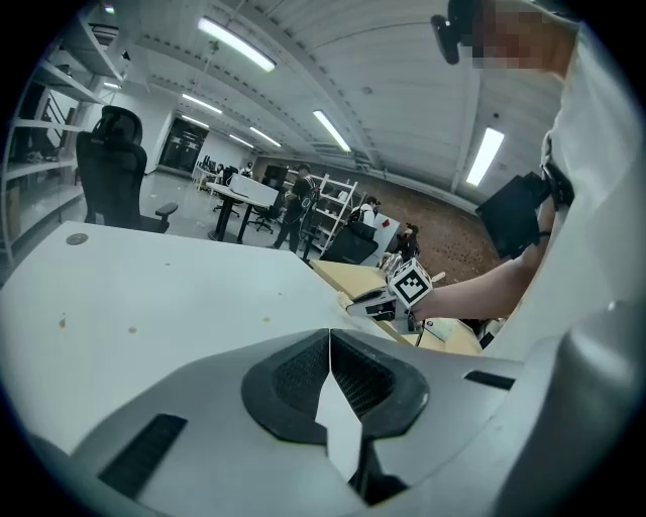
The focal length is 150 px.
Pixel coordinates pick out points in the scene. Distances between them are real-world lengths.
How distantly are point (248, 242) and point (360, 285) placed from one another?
7.708ft

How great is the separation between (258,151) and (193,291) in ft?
20.920

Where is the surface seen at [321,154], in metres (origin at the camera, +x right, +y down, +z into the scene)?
(-0.144, -3.004, 4.027)

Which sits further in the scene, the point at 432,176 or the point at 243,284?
the point at 432,176

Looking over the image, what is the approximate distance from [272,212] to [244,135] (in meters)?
3.726

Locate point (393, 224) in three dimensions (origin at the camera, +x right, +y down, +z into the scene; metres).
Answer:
(1.374, -0.658, 2.967)

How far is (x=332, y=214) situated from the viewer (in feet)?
12.662

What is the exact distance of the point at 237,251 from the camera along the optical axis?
0.446m

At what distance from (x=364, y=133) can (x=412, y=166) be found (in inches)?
50.25

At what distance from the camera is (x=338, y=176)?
433.4 cm

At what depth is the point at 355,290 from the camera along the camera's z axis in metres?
0.626

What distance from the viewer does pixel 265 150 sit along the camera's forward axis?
4639 millimetres

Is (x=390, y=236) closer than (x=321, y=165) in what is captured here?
Yes

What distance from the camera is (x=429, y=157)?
2.275 metres

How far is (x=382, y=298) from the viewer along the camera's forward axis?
0.326 metres

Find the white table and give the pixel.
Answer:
(131, 303)

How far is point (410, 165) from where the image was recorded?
289.4 cm
